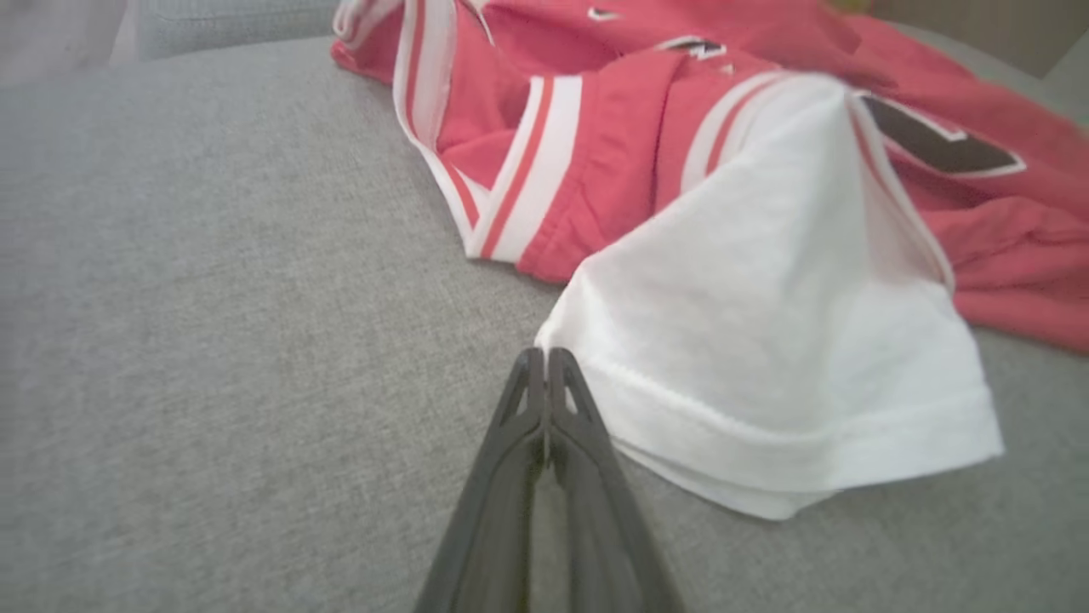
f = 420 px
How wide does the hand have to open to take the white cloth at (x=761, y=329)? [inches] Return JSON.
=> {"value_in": 3.7}
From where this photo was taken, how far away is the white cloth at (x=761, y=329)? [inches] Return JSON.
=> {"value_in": 3.5}
